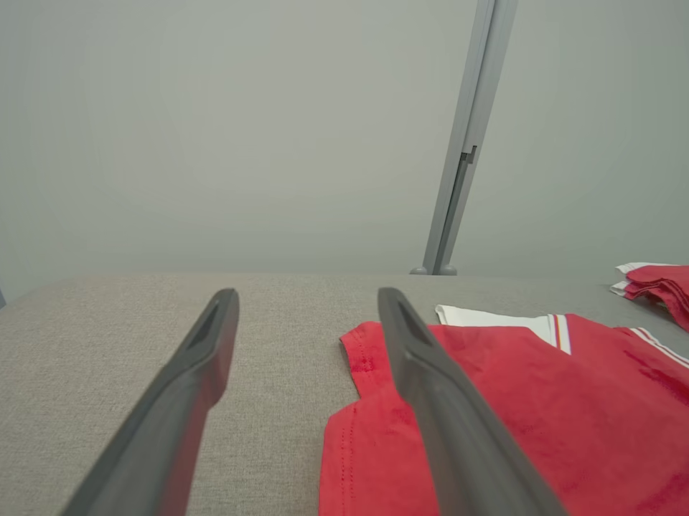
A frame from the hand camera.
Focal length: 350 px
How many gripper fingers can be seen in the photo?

There are two gripper fingers in view.

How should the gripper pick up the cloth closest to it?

Pinch a loose edge or fold gently and lift slowly so the fabric doesn't slip or bunch up.

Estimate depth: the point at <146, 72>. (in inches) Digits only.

23.3

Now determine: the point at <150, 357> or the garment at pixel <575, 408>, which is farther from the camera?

point at <150, 357>

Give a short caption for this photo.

Gripper over red and white fabric

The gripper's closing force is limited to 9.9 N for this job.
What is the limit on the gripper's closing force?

The closing force is limited to 9.9 N.

